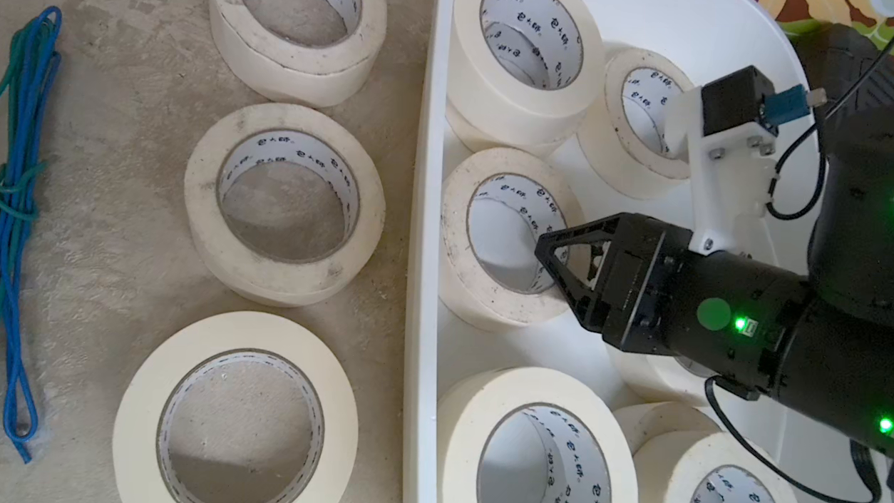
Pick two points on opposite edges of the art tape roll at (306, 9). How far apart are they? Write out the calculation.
True size ≈ 11.4 cm
Endpoints: (209, 9), (386, 9)
Size in pixels = 386 - 209 = 177 px
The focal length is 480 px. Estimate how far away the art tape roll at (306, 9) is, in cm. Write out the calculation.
Depth = focal length · true size / size in pixels = 480 · 11.4 / 177 = 30.9 cm
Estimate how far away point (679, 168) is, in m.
0.391
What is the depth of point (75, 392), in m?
0.252
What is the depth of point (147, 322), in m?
0.271
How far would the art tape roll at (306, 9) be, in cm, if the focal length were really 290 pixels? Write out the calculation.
Depth = focal length · true size / size in pixels = 290 · 11.4 / 177 = 18.7 cm
